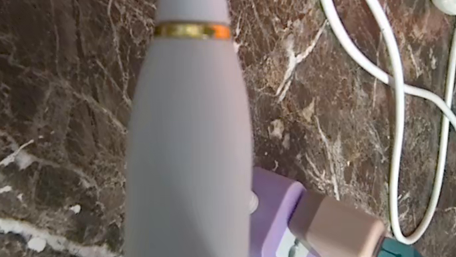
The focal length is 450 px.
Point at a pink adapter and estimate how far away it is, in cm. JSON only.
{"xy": [341, 235], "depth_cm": 23.5}
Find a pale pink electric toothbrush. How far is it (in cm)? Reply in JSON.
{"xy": [189, 160], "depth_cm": 7.3}
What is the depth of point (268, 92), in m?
0.279
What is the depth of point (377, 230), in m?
0.229
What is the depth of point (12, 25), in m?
0.169
